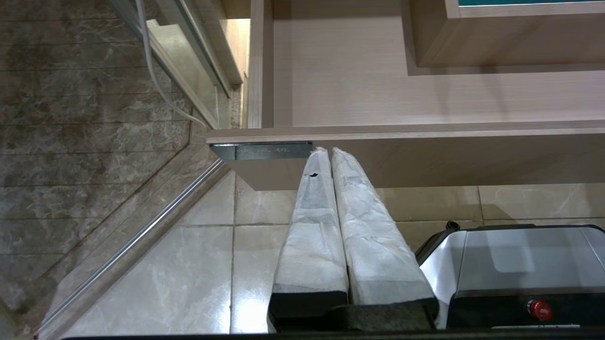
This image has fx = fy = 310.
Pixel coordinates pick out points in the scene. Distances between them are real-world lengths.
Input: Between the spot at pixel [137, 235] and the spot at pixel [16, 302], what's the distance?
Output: 0.269 m.
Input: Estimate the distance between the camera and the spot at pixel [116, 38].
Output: 0.784 m.
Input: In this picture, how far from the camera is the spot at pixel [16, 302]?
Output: 0.628 m.
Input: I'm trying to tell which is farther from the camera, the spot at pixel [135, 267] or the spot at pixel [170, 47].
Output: The spot at pixel [135, 267].
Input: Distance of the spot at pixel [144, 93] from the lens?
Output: 0.741 m.
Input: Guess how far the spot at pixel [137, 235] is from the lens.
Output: 0.644 m.
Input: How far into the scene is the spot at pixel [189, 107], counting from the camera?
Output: 0.708 m.
